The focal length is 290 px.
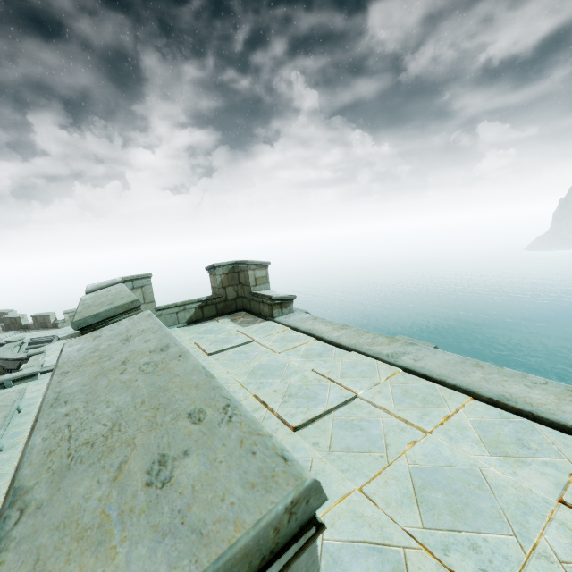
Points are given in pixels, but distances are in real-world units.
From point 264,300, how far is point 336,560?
530 centimetres

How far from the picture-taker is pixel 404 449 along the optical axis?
8.09ft

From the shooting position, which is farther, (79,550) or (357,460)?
(357,460)

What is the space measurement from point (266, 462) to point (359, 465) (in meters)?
2.11

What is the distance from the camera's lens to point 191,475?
67 cm

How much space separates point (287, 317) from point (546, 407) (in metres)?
4.57

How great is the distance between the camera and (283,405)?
3230mm

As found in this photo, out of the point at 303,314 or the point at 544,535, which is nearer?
the point at 544,535

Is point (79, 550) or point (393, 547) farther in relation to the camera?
point (393, 547)

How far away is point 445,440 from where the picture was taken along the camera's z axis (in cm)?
252

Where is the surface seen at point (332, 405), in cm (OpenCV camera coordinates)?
(51, 131, 313)

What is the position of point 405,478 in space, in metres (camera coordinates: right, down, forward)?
(0.90, 1.46, 2.16)

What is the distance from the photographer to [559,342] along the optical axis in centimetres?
5925

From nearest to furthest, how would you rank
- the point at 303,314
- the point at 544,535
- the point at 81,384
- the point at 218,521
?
the point at 218,521
the point at 81,384
the point at 544,535
the point at 303,314

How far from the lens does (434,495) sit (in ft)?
6.58

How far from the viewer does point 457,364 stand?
365cm

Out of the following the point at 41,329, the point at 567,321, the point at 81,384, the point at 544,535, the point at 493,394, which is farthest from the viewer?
the point at 567,321

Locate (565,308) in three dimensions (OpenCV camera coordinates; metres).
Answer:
(78.00, 6.37, 79.88)

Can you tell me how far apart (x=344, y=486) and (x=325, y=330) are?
339 cm

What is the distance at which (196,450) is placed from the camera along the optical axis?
2.44 feet

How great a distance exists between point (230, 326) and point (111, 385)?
5.40 meters

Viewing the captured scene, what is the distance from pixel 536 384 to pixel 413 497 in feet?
6.90

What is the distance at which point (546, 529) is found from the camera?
1.70 metres
